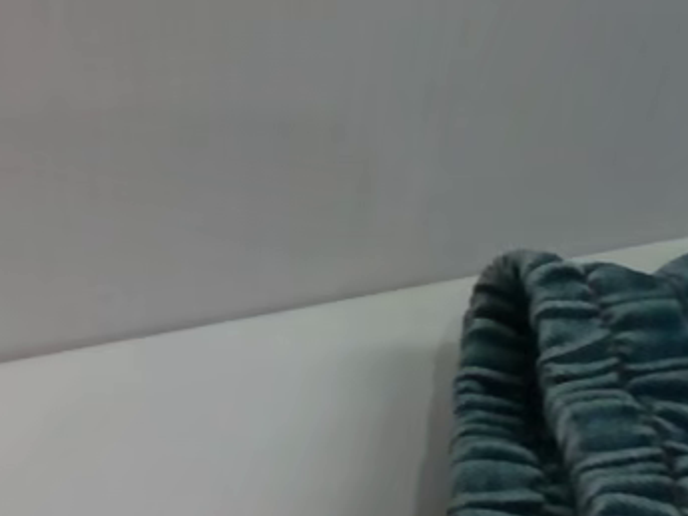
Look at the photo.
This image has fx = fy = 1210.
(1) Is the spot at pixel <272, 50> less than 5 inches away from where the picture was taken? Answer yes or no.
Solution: no
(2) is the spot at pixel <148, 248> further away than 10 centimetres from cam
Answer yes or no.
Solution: yes
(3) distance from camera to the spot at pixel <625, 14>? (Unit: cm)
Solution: around 27.9 centimetres
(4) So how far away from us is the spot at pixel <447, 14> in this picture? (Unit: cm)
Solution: around 26.4 centimetres
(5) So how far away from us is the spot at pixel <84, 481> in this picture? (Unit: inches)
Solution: around 10.2 inches
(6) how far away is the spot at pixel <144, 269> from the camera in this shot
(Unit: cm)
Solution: around 28.9 centimetres
